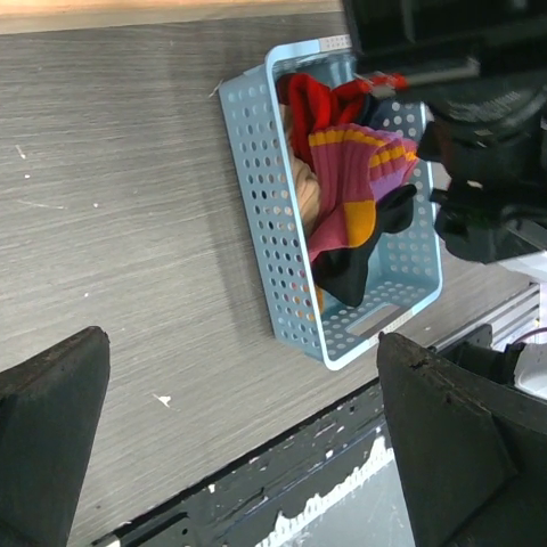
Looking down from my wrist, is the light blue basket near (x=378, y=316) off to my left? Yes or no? No
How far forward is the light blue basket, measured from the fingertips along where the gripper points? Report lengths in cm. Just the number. 23.6
